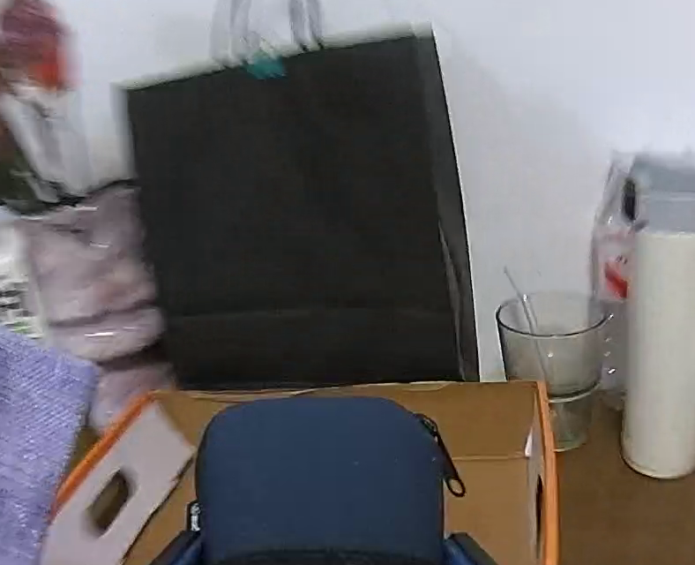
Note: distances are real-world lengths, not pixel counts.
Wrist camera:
[INFO] point (x=130, y=110) to point (x=113, y=71) dist: 0.13 m
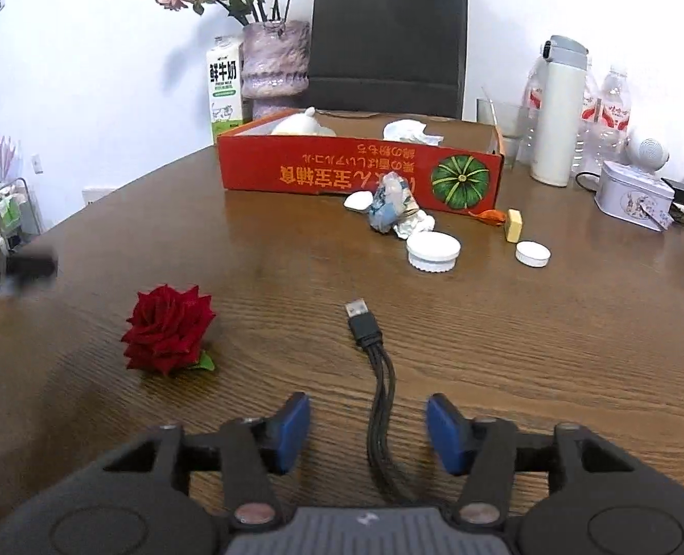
[INFO] point (x=235, y=351) to point (x=129, y=96) dist: 1.03 m
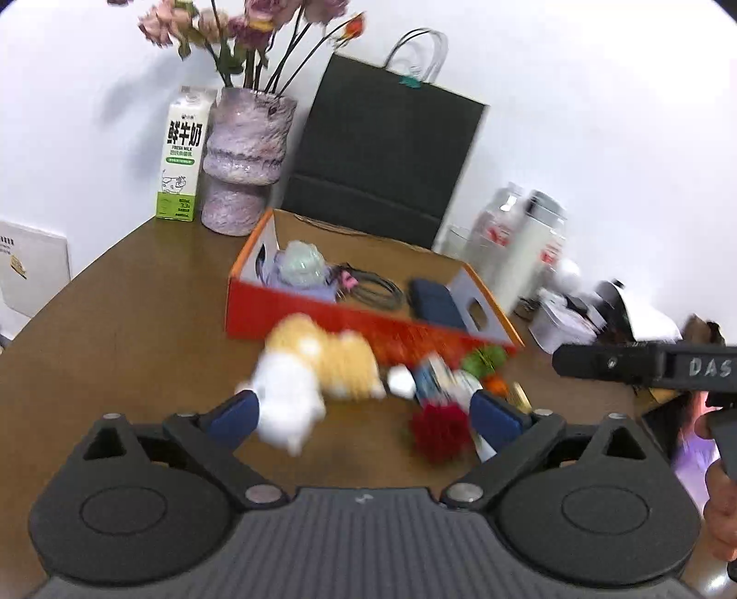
[INFO] point (x=451, y=105) to point (x=198, y=109) dist: 0.39 m
